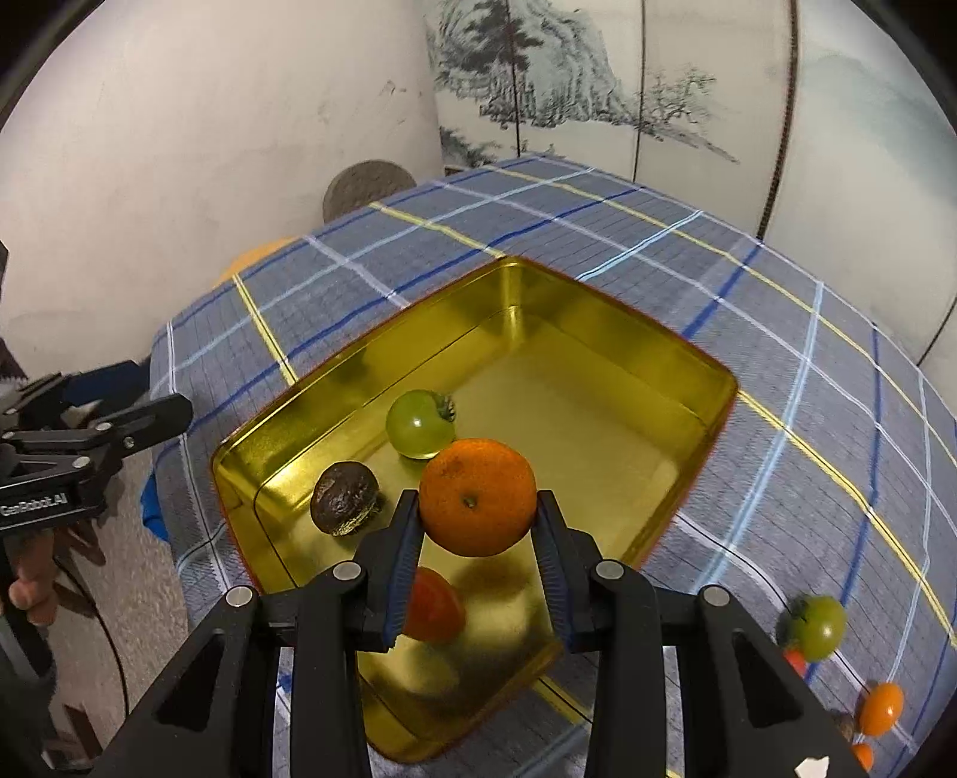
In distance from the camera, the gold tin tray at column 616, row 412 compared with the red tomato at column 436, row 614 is farther.
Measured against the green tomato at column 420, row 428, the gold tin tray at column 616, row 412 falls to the right in the image.
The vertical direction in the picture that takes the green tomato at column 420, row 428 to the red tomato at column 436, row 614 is down.
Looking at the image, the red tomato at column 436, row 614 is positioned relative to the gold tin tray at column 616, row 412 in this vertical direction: down.
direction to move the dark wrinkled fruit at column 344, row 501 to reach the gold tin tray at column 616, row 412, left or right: right
